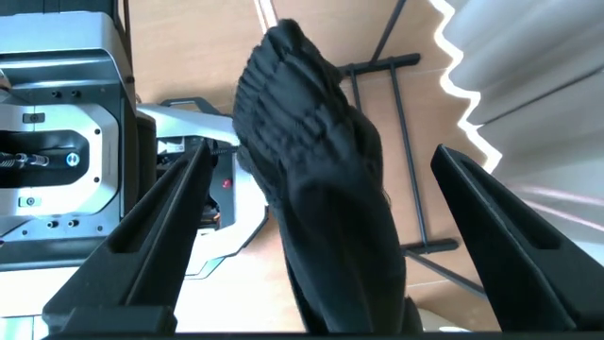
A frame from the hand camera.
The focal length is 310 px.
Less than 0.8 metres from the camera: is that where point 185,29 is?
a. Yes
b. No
b
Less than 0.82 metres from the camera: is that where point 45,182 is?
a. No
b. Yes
b
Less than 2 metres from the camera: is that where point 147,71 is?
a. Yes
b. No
a
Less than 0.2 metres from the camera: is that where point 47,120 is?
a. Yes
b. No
b
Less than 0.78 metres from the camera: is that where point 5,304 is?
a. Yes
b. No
a
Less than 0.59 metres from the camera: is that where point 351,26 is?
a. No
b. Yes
a
